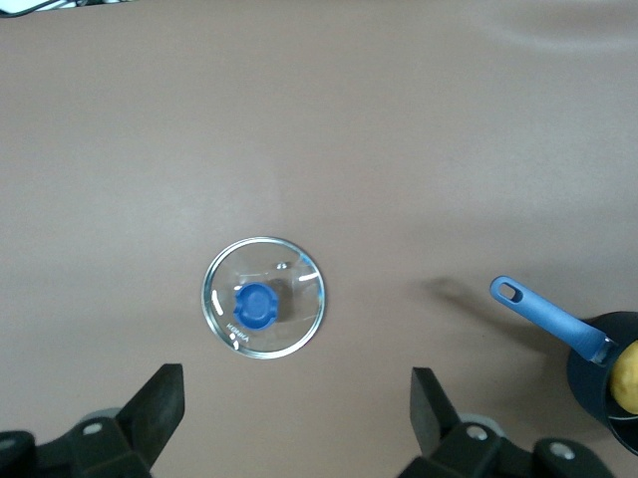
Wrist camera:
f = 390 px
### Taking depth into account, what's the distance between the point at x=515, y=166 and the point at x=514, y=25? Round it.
~19 centimetres

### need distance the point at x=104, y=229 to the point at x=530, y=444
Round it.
Straight line: 68 centimetres.

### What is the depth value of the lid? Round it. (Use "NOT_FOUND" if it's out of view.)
Its depth is about 49 centimetres.

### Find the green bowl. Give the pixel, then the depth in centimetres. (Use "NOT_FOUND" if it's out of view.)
NOT_FOUND

